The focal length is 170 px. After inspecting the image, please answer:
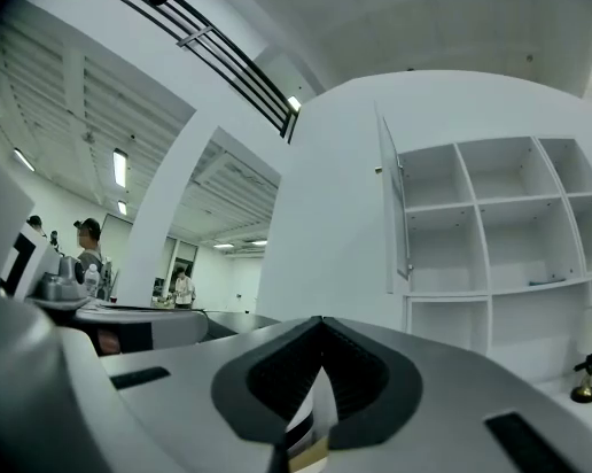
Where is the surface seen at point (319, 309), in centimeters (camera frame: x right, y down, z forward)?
(13.6, 44.9, 101.2)

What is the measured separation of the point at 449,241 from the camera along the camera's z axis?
63.6 cm

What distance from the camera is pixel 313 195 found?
1.373m

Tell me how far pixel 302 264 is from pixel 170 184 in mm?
1043

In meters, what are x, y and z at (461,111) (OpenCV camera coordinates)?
(1.126, -0.894, 0.720)

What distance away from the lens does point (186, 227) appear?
5.327 metres

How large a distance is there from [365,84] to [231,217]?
3.505m

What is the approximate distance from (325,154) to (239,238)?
12.996 ft

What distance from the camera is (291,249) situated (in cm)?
133.3

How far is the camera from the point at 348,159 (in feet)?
4.152

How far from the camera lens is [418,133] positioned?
92.0 centimetres

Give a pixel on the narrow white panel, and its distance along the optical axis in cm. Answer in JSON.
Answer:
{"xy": [389, 206], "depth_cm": 36.2}

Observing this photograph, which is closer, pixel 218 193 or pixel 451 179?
pixel 451 179

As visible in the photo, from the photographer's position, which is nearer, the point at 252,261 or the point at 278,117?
the point at 278,117

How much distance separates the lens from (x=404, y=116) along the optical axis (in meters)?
1.035

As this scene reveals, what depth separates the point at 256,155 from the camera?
1.585m

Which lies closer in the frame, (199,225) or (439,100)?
(439,100)

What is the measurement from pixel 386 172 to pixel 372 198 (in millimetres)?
676
